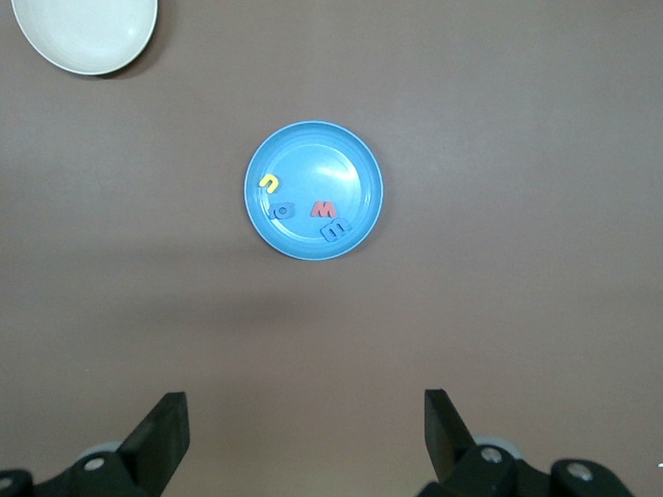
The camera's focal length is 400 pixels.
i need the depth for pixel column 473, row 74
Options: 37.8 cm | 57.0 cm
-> 57.0 cm
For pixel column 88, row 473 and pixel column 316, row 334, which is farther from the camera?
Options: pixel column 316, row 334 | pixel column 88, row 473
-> pixel column 316, row 334
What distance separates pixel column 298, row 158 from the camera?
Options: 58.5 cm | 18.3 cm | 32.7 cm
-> 58.5 cm
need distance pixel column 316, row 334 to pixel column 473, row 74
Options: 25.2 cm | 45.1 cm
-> 45.1 cm
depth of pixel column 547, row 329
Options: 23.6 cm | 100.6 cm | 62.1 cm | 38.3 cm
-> 62.1 cm
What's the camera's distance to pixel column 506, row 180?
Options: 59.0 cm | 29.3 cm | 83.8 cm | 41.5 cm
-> 59.0 cm
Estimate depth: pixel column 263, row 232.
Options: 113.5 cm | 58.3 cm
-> 58.3 cm
